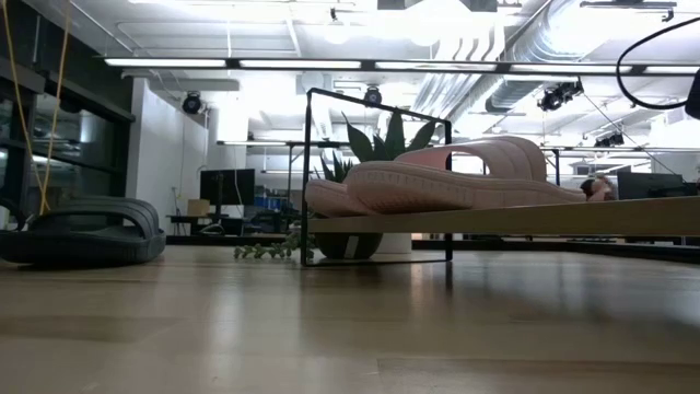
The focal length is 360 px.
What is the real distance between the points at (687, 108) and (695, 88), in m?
0.019
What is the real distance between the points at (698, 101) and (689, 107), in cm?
1.1
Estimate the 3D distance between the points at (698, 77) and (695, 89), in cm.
1.0
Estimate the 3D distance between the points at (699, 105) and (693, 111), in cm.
0.7
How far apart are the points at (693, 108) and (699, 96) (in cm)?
1.1
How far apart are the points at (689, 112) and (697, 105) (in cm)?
1.1
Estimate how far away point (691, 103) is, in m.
0.307
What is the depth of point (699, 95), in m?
0.298
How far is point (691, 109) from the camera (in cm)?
30.8
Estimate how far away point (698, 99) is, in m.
0.299
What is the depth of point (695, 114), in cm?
30.5
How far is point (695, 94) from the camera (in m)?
0.302
